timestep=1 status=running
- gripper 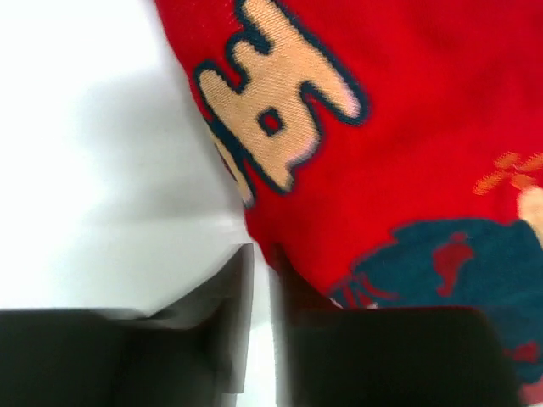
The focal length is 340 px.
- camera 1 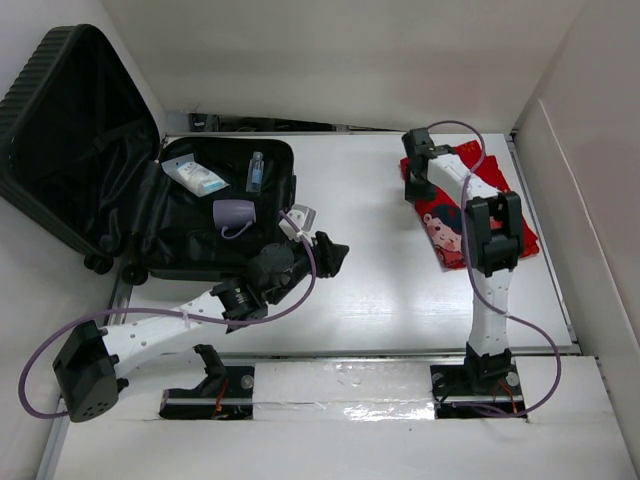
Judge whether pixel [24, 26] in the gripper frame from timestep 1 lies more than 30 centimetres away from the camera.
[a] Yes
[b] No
b
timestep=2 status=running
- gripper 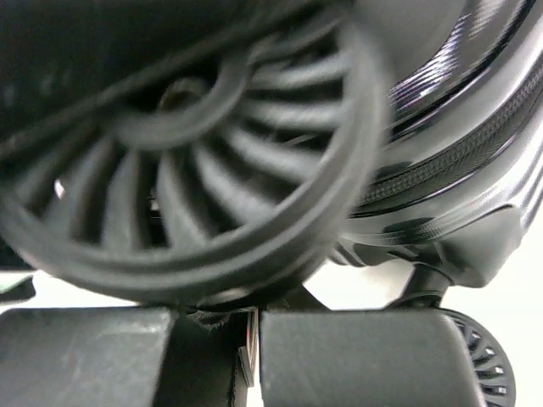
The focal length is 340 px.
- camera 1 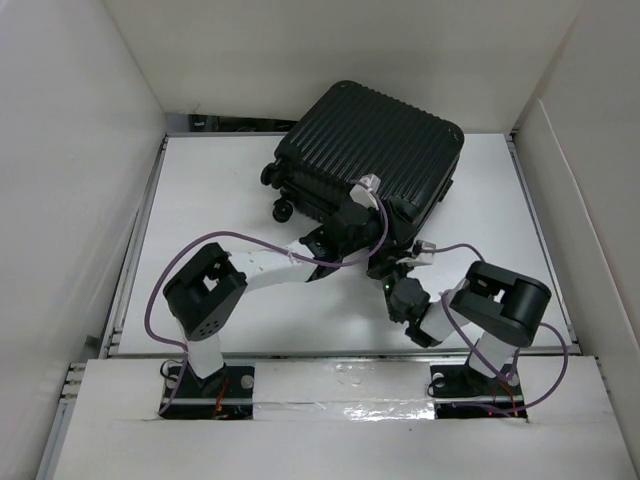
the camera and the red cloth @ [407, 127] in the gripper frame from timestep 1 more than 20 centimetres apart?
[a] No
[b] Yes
a
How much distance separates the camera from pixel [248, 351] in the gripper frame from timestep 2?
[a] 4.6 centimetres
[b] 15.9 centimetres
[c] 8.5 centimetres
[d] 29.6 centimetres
a
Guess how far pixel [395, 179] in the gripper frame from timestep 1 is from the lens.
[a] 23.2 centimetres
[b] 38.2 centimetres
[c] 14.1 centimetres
c
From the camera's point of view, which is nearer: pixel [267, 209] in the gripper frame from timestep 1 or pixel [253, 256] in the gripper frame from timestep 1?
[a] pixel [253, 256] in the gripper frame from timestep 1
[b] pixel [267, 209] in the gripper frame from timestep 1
b
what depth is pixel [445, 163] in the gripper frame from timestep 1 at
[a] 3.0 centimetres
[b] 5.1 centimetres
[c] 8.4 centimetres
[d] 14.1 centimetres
d
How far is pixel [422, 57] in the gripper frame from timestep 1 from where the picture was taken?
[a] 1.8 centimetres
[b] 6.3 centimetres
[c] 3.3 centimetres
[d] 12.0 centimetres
d
